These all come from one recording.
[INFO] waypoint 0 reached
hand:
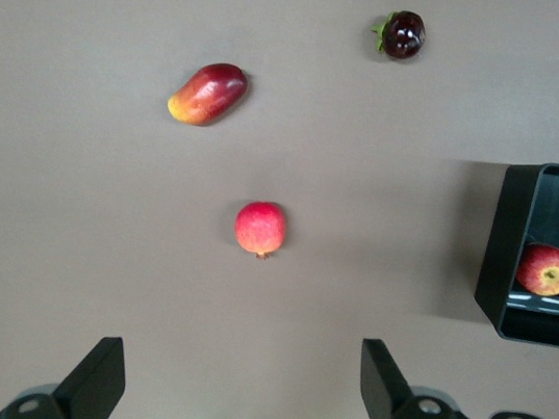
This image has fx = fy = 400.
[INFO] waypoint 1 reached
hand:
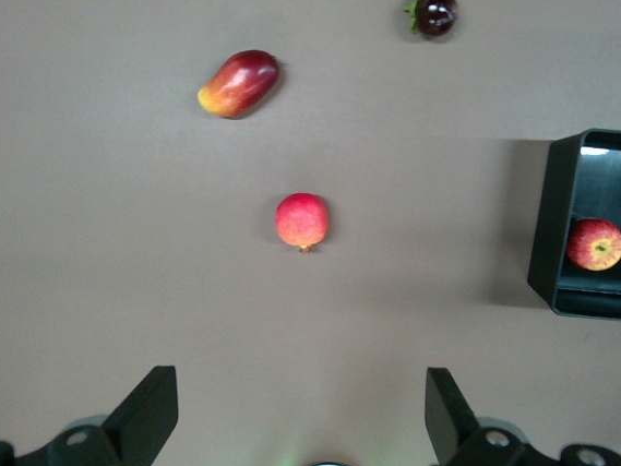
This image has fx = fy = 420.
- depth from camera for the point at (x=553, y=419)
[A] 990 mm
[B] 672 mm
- [B]
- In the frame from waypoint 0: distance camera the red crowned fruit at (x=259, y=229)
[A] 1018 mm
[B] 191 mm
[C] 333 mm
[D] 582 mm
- [D]
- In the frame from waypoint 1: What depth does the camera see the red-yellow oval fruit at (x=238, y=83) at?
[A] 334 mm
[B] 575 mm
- [B]
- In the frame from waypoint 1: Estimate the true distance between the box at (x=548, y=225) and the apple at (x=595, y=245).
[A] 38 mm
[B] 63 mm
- [B]
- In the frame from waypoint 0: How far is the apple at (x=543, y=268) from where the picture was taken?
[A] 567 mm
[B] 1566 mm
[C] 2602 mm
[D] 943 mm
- [A]
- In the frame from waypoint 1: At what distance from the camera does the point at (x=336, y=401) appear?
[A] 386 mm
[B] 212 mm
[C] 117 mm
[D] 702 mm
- [D]
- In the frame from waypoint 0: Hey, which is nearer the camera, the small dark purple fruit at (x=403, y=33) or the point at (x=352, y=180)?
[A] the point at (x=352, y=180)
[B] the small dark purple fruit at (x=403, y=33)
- [B]
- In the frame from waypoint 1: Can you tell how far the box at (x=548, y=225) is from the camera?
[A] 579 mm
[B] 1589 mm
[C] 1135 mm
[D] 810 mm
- [A]
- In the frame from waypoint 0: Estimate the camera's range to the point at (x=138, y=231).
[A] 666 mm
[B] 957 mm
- [A]
